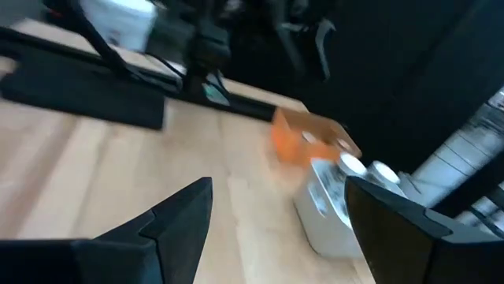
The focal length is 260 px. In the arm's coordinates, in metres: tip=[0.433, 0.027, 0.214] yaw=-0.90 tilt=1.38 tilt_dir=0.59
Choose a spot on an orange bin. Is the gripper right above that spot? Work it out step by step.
Orange bin: at (309, 143)
Where the gripper would land: below the image
Error right in the image ≈ 0.171 m
Error up in the image ≈ 0.367 m
Image right, in the arm's axes = (cos(yaw), sin(yaw)) = (cos(-0.90), sin(-0.90)) = (0.622, -0.783)
Image up, in the arm's axes = (-sin(yaw), cos(yaw)) = (0.783, 0.622)
Move = error right * image right + error up * image up = 0.171 * (0.622, -0.783) + 0.367 * (0.783, 0.622) = (0.394, 0.094) m
New position = tip + move = (0.433, 0.027) + (0.394, 0.094) = (0.827, 0.121) m
Distance to move = sqrt(0.394^2 + 0.094^2) = 0.405 m
Lined up (within 0.02 m)? 0.405 >= 0.02, so no
